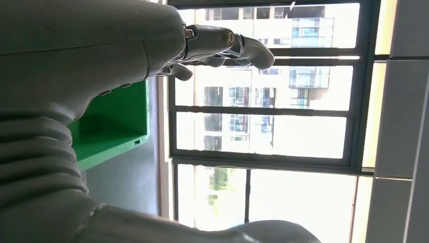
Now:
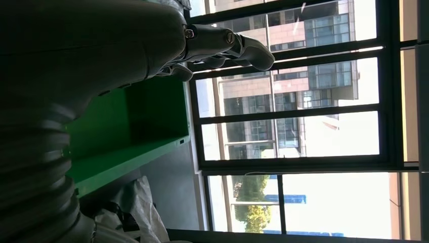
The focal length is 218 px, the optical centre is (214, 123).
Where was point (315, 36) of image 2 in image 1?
[300, 36]
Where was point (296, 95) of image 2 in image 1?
[276, 91]
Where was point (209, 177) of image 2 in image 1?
[179, 165]
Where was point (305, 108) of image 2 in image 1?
[282, 105]
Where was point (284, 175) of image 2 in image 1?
[252, 171]
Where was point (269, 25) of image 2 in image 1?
[258, 17]
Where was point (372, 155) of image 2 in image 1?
[336, 159]
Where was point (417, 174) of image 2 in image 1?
[371, 179]
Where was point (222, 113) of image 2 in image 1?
[201, 102]
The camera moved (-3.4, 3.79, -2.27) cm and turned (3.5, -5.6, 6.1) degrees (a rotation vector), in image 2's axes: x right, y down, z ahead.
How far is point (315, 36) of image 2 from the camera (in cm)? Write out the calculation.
In image 1: (300, 36)
Lens distortion: small
Corrected for the turn = (300, 36) rotated by (-3.5, 5.6, -6.1) degrees = (314, 38)
Parallax in y = 38 - 36 = 2 px, too small to triangulate
Depth by eye ≈ 223.1 cm
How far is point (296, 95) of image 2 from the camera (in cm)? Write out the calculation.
In image 1: (276, 91)
Lens distortion: small
Corrected for the turn = (276, 91) rotated by (-3.5, 5.6, -6.1) degrees = (296, 96)
Parallax in y = 96 - 95 = 1 px, too small to triangulate
Depth by eye ≈ 235.8 cm
